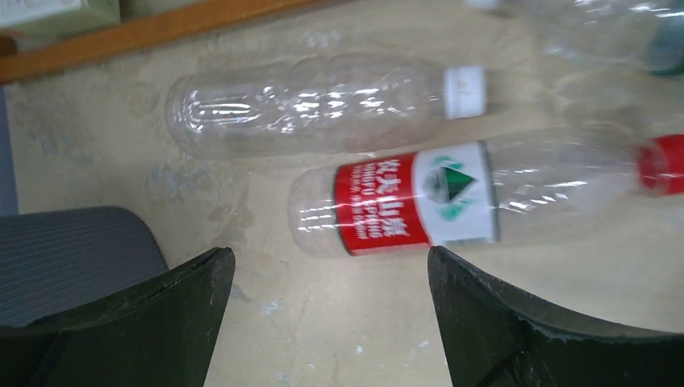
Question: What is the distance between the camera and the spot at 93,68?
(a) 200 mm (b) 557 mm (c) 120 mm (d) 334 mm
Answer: (d)

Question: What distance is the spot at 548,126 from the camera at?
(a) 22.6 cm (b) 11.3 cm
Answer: (a)

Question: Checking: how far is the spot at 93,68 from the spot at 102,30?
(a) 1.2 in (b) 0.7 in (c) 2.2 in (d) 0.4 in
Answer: (c)

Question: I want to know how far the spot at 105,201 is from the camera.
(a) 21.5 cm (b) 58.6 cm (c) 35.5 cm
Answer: (c)

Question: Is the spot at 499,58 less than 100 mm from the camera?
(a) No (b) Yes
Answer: (a)

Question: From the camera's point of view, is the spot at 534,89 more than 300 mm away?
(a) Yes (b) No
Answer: (b)

